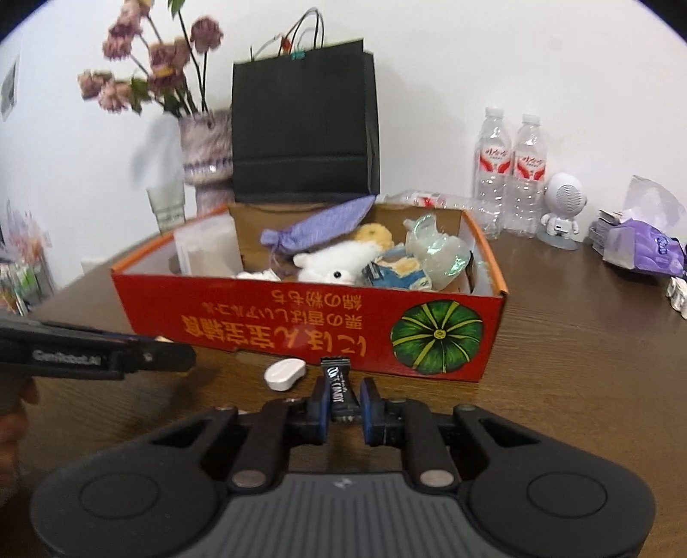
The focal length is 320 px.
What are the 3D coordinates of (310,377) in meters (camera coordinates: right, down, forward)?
(-0.025, 0.049, 0.226)

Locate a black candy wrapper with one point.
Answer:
(338,389)

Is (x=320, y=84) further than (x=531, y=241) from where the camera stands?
No

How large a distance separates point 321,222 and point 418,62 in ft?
1.299

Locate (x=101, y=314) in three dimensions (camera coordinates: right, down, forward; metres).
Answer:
(-0.309, 0.007, 0.319)

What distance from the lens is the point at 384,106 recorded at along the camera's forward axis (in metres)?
0.511

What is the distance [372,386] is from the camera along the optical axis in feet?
0.396

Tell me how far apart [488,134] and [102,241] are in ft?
4.077

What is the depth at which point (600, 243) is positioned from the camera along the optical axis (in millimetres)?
442

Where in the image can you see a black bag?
(305, 128)

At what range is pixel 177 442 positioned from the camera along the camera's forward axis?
7.1 cm

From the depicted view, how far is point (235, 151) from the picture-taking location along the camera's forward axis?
51.2 centimetres

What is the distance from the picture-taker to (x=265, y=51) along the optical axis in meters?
0.455

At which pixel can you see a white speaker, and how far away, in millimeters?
[563,205], 443 millimeters

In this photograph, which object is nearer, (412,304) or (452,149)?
(412,304)

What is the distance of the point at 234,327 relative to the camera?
235 millimetres

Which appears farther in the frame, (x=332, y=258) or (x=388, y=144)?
(x=388, y=144)

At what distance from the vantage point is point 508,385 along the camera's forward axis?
0.688 feet

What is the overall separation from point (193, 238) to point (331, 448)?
232 millimetres

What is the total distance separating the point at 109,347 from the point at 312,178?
45.7cm
